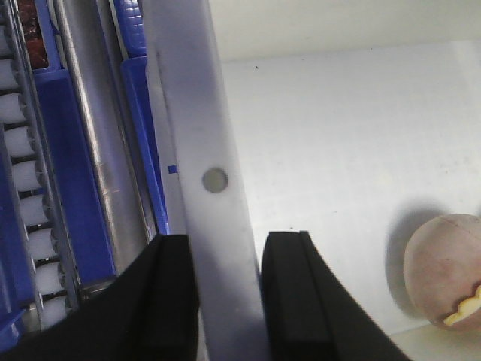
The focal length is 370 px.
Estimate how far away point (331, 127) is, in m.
0.33
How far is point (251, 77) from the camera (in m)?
0.32
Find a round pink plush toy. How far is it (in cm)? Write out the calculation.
Pixel: (443, 251)
Endpoints: (442, 216), (442, 327)
Span in the image = 327 − 216 = 111 px
Physical span ≈ 7.9 cm
Distance = focal length × physical span / span in the image = 370 × 7.9 / 111 = 26.3 cm
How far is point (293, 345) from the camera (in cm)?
6.6
